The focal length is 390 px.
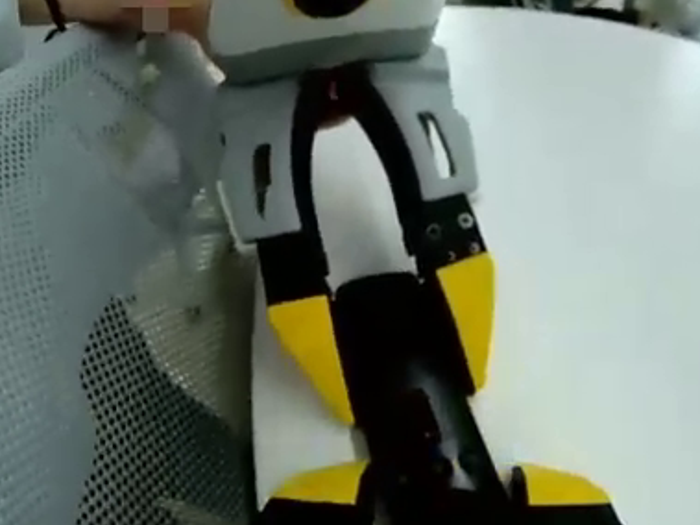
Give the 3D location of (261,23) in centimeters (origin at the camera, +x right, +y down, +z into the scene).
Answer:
(-3.0, -7.0, 9.9)

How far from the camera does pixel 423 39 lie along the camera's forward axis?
0.395ft

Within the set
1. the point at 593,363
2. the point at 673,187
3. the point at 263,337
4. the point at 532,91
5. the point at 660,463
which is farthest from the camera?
the point at 532,91

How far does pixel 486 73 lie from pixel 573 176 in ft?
0.654

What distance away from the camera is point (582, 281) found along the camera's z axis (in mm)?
162

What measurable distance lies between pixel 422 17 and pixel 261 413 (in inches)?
5.95

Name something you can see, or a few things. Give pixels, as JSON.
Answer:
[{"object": "chair", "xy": [12, 355]}]

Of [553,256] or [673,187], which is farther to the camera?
[673,187]

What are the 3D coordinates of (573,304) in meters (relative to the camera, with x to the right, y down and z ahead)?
(0.100, 0.019, 0.155)

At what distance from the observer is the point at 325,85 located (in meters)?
0.140

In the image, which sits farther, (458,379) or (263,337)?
(263,337)

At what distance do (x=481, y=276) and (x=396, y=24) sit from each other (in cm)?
8.8

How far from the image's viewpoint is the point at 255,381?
0.152m

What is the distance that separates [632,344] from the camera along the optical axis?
134mm

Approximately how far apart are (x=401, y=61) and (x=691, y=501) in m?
0.202

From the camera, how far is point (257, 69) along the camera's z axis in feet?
0.398

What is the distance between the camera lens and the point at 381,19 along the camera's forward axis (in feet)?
0.346

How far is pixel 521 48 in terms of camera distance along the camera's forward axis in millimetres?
421
